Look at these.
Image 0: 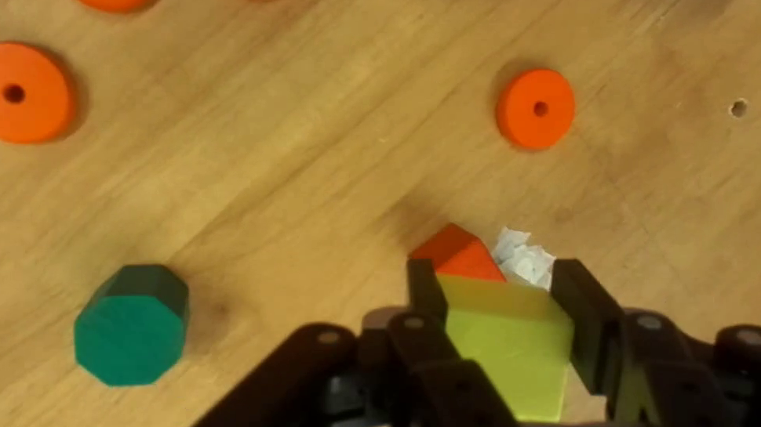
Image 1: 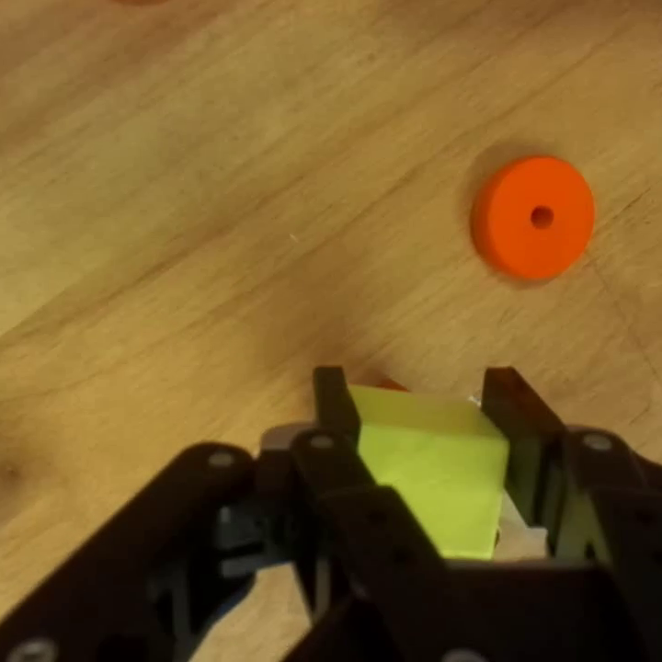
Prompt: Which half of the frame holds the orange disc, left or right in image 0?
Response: Left

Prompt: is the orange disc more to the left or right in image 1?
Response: Right

